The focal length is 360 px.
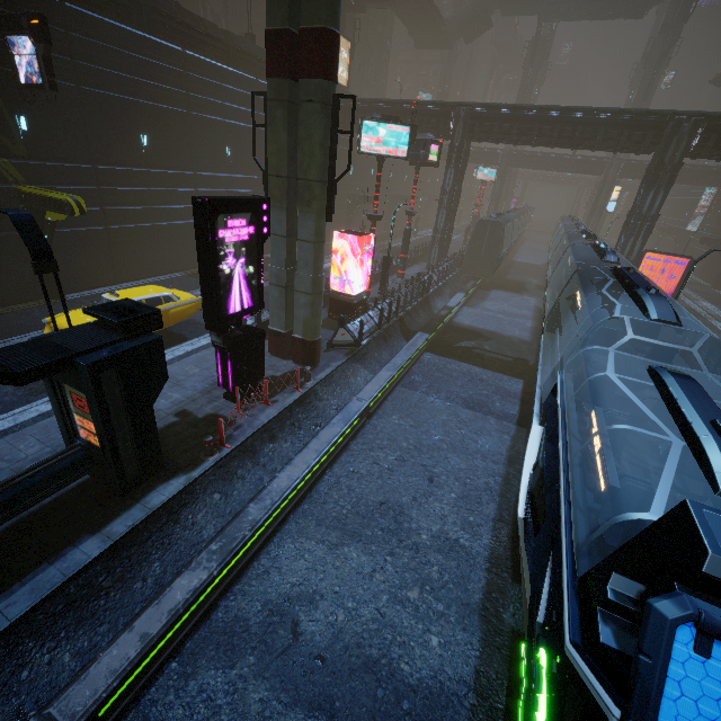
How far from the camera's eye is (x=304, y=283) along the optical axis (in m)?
12.7

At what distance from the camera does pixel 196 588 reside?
687cm

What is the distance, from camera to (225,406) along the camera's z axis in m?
11.4

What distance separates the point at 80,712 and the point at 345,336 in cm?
1298

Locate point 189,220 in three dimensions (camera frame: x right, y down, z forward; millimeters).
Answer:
(-11007, -9046, 23250)

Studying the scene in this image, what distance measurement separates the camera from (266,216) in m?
10.3

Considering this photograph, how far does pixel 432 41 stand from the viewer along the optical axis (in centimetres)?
5559

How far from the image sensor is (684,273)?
65.7 feet

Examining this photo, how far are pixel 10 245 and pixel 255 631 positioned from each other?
61.5ft

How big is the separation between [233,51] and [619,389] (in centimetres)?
2887

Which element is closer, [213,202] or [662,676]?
[662,676]

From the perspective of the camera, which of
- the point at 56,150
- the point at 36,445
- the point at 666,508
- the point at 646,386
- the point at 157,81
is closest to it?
the point at 666,508

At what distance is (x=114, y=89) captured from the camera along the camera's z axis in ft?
57.1

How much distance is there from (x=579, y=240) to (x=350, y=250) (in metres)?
19.8

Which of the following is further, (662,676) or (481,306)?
(481,306)

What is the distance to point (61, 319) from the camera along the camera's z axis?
11820mm

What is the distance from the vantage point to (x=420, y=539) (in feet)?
30.1

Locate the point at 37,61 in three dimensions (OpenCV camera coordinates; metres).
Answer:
(-11.75, -10.89, 13.12)

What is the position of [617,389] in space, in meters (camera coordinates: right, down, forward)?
(5.97, 0.67, 8.37)

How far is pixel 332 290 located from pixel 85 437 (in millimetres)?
15585

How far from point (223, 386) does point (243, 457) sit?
2.47 meters

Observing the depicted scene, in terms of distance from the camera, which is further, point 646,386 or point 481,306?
point 481,306

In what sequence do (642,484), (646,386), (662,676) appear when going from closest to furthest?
(662,676) → (642,484) → (646,386)
